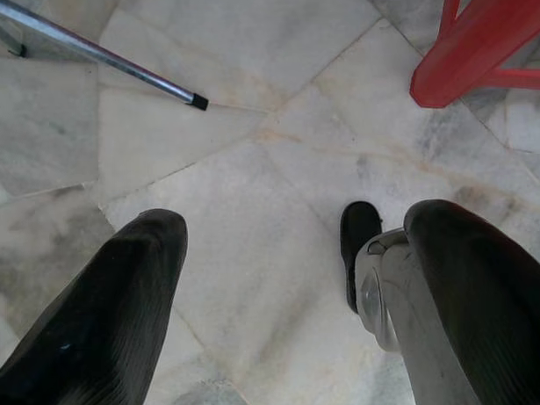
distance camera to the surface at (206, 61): 66.1 centimeters
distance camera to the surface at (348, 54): 63.0 centimeters
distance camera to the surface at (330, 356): 62.3 centimeters
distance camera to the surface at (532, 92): 59.3 centimeters
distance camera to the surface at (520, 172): 59.6 centimeters
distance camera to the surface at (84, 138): 69.2 centimeters
